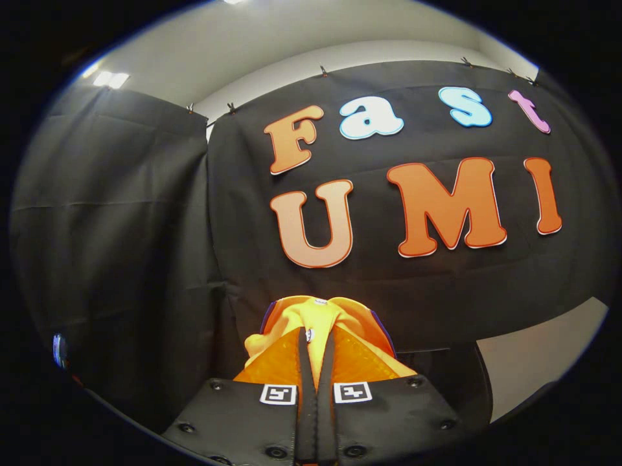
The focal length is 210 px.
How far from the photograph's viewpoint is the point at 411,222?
604 mm

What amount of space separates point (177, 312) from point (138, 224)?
398 millimetres

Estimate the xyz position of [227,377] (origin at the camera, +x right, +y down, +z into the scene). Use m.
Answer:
(-0.393, 0.756, 0.697)

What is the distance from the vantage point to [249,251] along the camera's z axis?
0.863 m

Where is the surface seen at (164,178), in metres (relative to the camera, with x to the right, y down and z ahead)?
(-0.606, -0.266, 0.698)

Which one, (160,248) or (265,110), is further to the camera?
(265,110)

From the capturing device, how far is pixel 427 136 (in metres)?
0.576

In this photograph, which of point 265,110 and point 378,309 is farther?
point 265,110

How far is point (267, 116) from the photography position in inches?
35.48

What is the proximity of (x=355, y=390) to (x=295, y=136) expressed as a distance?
923 mm

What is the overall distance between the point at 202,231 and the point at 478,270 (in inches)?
40.83

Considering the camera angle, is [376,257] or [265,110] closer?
[376,257]

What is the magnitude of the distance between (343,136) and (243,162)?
18.76 inches

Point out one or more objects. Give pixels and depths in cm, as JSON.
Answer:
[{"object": "black cloth wall", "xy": [142, 213], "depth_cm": 59.1}]

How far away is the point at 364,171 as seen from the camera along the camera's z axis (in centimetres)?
67.6

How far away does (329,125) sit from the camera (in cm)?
74.4

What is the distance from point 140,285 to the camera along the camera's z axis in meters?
0.535

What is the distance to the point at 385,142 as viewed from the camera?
64.5 centimetres
